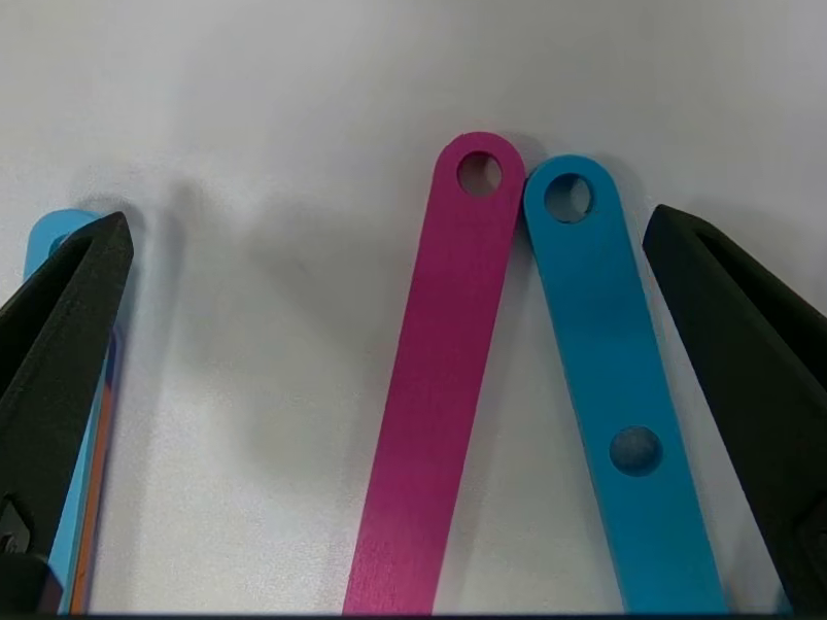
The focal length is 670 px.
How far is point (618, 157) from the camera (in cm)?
13.5
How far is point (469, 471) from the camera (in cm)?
14.0
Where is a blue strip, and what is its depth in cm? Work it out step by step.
Position in the image: (654, 526)
Edge pixels: (573, 402), (666, 378)
Size in the image = sqrt((666 - 573)^2 + (402 - 378)^2) = 96 px
Actual size ≈ 1.8 cm
Distance from the camera = focal length * actual size / size in the image = 670 * 1.8 / 96 = 12.6 cm
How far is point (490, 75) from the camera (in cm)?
13.9
